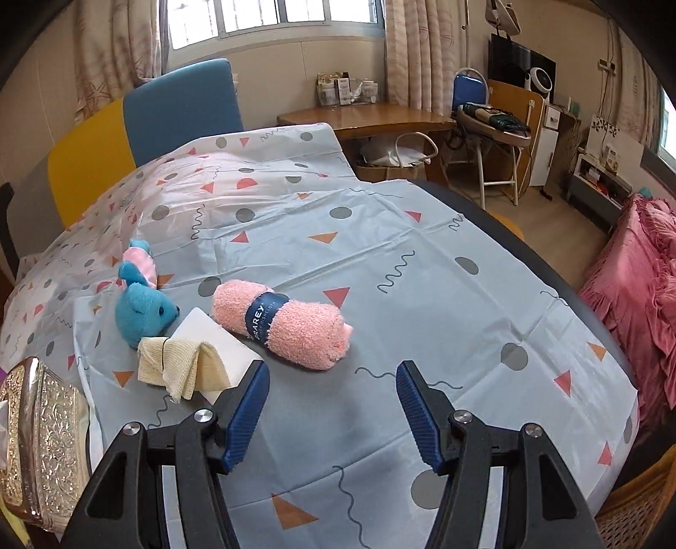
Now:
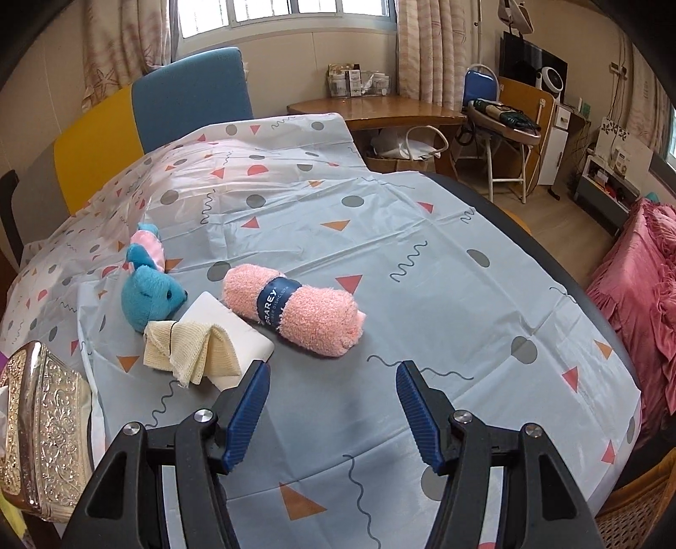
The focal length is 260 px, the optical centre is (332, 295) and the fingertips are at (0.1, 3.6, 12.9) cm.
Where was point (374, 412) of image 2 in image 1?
[363, 424]
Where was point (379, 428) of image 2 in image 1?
[367, 439]
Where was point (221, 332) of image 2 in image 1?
[210, 349]
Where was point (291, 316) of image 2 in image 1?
[278, 331]
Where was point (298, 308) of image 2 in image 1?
[285, 323]
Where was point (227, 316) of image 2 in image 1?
[217, 331]
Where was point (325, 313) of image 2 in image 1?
[311, 328]
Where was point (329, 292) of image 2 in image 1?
[315, 306]
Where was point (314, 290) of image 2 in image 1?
[301, 305]
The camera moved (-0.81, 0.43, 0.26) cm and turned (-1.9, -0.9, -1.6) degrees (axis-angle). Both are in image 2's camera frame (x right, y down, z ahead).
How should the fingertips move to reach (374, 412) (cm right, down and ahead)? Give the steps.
In image 1: (363, 424)
Lens distortion: too large to triangulate
Depth by eye ≈ 17.6 cm
Right of the camera ≈ 3.1 cm
Down from the camera ≈ 8.6 cm
Offset = (right, down, depth) − fingertips = (3.1, 8.6, 17.6) − (0.1, 3.6, 12.9) = (3.0, 5.0, 4.7) cm
Is that point where the fingertips would close? no
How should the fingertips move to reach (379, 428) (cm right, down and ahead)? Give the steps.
In image 1: (367, 439)
Lens distortion: too large to triangulate
Depth by eye ≈ 16.7 cm
Right of the camera ≈ 3.4 cm
Down from the camera ≈ 9.6 cm
Offset = (right, down, depth) − fingertips = (3.4, 9.6, 16.7) − (0.1, 3.6, 12.9) = (3.3, 6.0, 3.8) cm
Is that point where the fingertips would close? no
